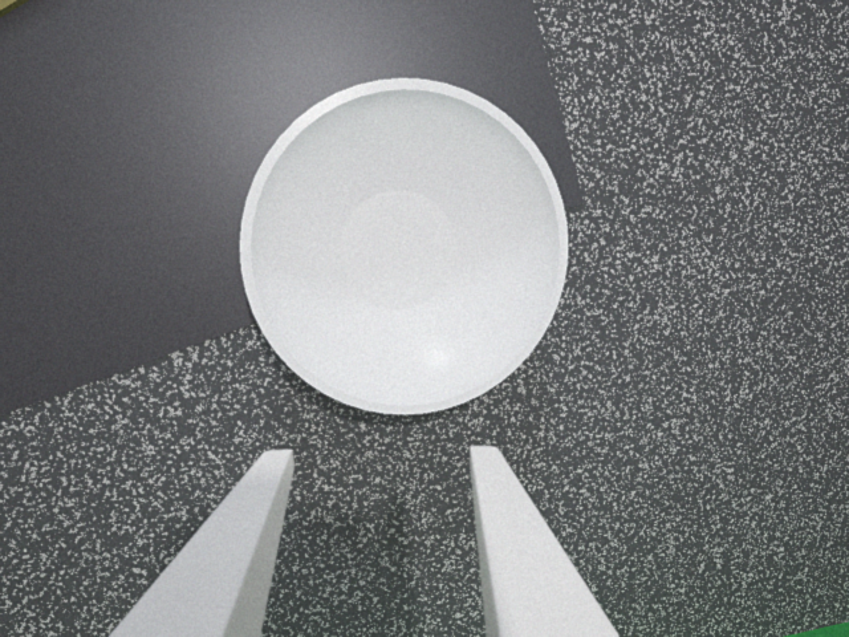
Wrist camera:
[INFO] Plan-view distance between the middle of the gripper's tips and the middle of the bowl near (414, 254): 0.055 m
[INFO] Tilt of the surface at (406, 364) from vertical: 48°
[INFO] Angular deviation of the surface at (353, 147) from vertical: 50°
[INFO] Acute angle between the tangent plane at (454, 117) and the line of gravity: 35°
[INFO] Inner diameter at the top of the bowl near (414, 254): 0.154 m
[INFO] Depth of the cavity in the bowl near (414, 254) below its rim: 0.043 m
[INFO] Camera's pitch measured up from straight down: 15°
